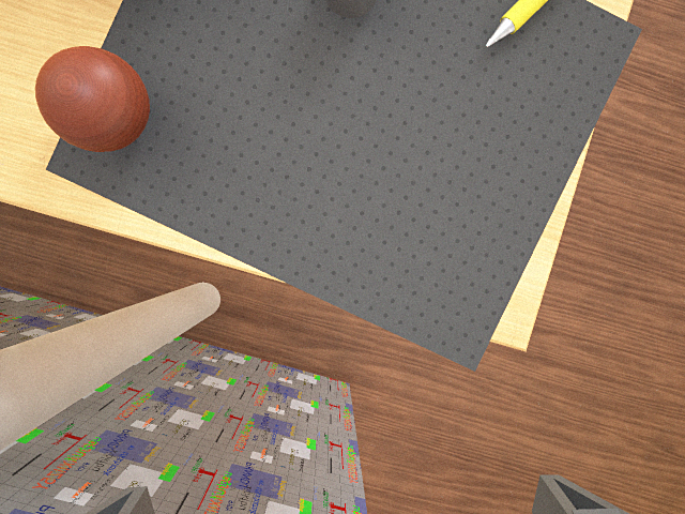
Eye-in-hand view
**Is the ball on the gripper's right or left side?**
Left

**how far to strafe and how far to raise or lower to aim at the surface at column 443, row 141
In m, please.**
0.070 meters to the right; 0.025 meters up

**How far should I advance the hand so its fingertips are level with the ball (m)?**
About 0.188 meters

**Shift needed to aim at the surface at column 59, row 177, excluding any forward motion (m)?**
0.177 meters to the left; 0.005 meters up

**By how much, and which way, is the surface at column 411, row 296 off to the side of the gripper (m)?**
0.049 meters to the right

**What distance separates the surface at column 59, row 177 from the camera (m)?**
About 0.282 meters

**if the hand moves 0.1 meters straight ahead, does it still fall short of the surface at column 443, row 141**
Yes

